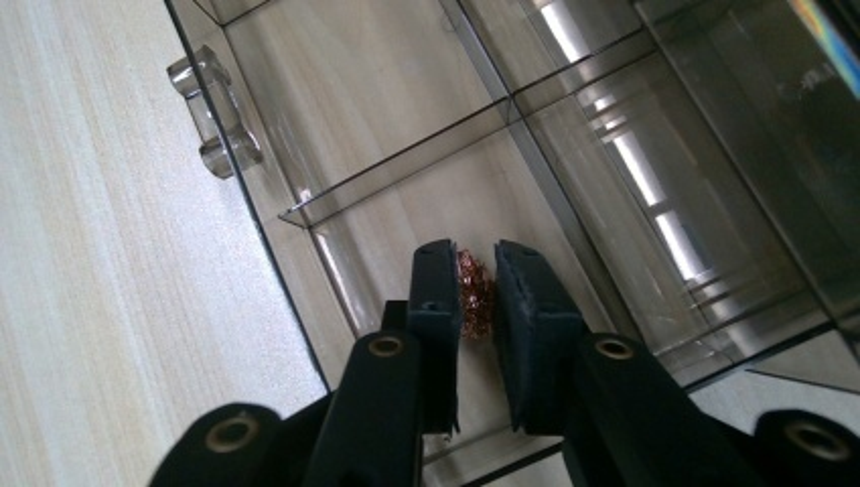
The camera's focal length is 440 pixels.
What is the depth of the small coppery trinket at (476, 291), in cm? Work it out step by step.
Real span ≈ 1.7 cm
Edge pixels: (475, 258), (479, 337)
Span in the image = √((479 - 475)² + (337 - 258)²) = 79 px
Distance from the camera = focal length · real span / span in the image = 440 · 1.7 / 79 = 9.5 cm
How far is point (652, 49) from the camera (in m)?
0.123
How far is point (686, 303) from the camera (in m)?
0.115
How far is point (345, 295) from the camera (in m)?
0.125
